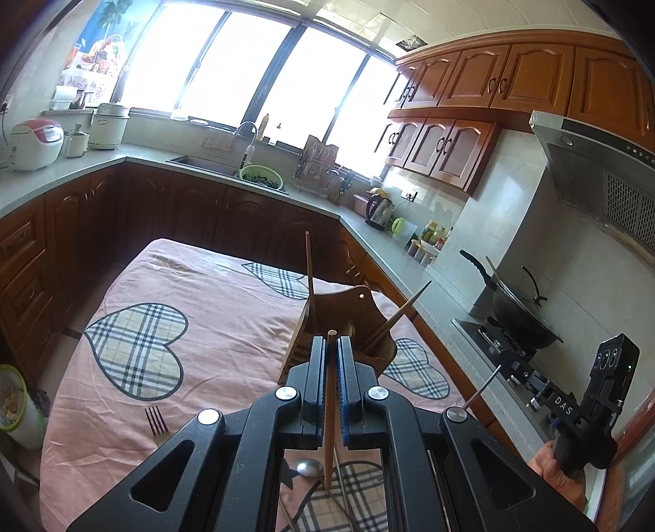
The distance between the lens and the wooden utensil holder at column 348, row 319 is 396 millimetres.
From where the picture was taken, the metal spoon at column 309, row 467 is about 268 millimetres away.
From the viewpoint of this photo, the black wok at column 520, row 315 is 623 millimetres away.
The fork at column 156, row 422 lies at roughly 221 millimetres from the camera.
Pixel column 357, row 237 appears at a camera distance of 1323 millimetres.
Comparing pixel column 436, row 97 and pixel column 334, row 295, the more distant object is pixel column 436, row 97.
